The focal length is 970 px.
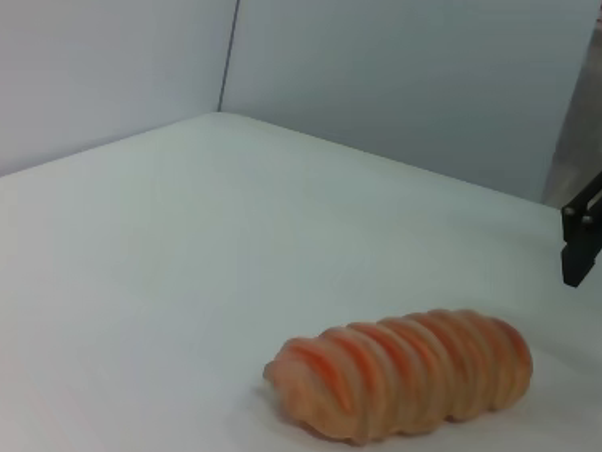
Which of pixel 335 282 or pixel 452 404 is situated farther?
pixel 335 282

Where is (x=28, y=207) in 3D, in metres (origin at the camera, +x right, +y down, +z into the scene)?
(-0.167, -0.011, 0.604)

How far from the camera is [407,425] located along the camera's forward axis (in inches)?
16.90

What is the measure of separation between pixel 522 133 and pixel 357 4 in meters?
0.189

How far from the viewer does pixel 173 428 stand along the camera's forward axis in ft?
1.345

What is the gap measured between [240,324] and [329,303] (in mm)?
67

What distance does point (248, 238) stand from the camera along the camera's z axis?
2.052 ft

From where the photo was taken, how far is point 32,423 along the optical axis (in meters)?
0.395

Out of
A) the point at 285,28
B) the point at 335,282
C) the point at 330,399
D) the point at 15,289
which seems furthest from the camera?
the point at 285,28

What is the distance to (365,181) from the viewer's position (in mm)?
792

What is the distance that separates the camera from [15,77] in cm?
62.4

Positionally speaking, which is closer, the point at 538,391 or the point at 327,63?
the point at 538,391

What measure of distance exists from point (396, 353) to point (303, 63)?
0.501m

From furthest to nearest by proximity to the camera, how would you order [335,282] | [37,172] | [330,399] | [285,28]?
[285,28], [37,172], [335,282], [330,399]

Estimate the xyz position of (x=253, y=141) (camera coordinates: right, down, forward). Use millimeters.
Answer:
(-41, -72, 839)

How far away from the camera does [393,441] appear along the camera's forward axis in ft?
1.418

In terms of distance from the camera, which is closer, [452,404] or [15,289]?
[452,404]

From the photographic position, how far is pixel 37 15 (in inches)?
24.65

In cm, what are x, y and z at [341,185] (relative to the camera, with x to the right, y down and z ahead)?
(3.2, -3.2, 77.1)

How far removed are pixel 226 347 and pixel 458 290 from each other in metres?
0.188

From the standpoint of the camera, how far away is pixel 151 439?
39.9cm

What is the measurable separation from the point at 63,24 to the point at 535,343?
0.367m

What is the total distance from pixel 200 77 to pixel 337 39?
128 millimetres
